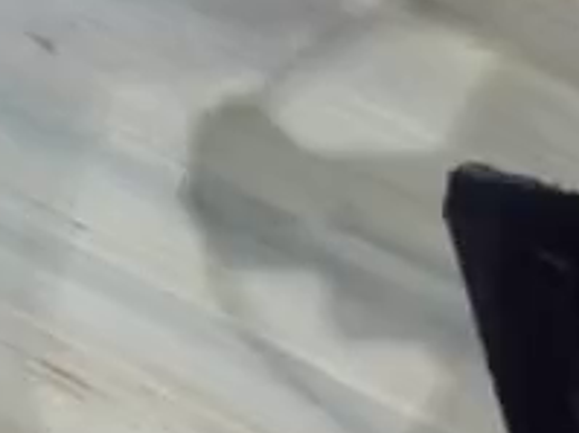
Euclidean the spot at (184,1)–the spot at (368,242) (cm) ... 11.9
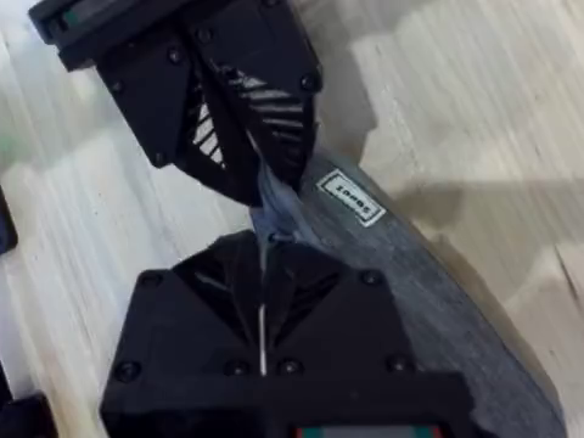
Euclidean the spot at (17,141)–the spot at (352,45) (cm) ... 29.4
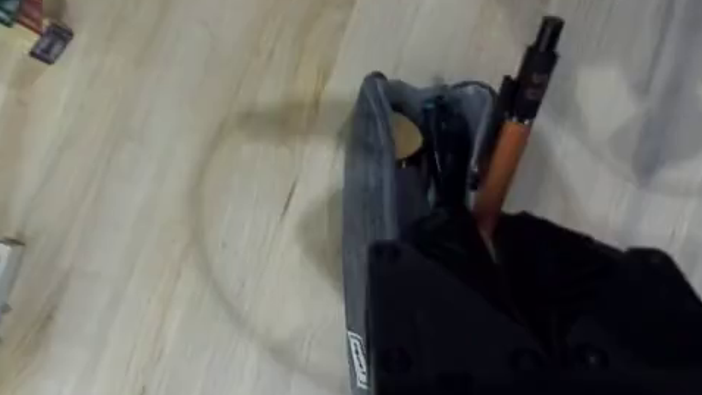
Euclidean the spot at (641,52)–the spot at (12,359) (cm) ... 51.4
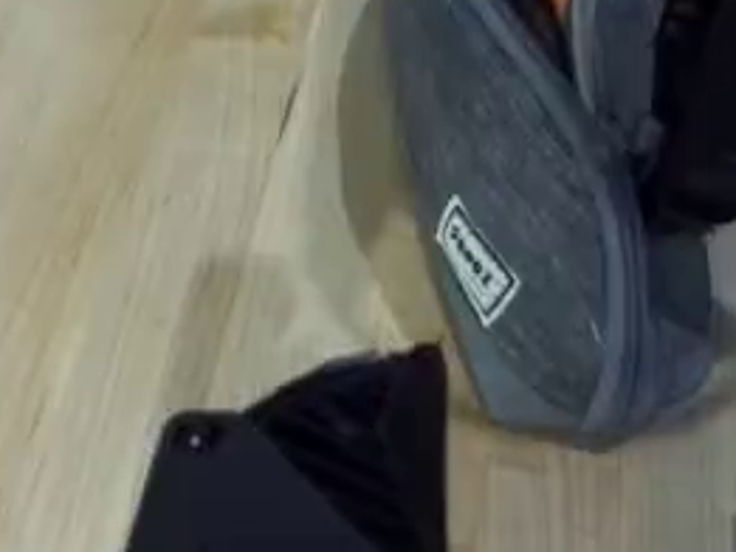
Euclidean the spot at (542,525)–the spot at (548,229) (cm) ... 9.2
